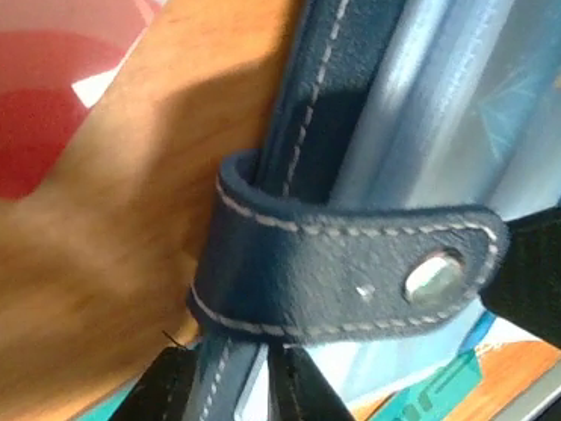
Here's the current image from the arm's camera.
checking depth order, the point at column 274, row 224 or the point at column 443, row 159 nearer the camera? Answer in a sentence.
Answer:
Checking the point at column 274, row 224 against the point at column 443, row 159, the one with less depth is the point at column 274, row 224.
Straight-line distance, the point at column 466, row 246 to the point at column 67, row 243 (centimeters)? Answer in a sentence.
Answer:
A string stretched from the point at column 466, row 246 to the point at column 67, row 243 would measure 5.1 centimetres.
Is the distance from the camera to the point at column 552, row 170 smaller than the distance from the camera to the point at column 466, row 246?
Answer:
no
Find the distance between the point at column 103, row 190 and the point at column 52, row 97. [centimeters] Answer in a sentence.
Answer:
The Euclidean distance from the point at column 103, row 190 to the point at column 52, row 97 measures 1.6 centimetres.
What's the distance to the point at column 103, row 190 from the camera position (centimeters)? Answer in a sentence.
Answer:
The point at column 103, row 190 lies at roughly 7.2 centimetres from the camera.
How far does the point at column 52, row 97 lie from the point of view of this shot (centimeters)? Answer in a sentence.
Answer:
The range from the camera to the point at column 52, row 97 is 6.0 centimetres.
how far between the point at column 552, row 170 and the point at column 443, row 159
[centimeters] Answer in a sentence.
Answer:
The distance of the point at column 552, row 170 from the point at column 443, row 159 is about 3.8 centimetres.
